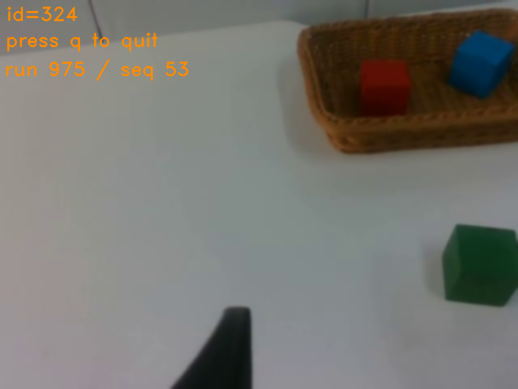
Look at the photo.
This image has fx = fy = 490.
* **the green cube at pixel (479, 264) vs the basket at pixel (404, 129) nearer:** the green cube
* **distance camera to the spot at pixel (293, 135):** 582 mm
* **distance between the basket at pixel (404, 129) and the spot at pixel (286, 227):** 153 mm
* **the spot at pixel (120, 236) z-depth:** 493 mm
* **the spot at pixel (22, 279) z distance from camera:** 463 mm
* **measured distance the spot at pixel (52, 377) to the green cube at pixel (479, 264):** 357 mm
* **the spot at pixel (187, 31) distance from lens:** 728 mm
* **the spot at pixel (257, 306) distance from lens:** 440 mm
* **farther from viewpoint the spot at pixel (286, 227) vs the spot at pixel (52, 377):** the spot at pixel (286, 227)
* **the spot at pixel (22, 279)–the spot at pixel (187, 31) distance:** 431 mm
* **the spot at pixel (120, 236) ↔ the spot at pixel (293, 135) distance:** 228 mm
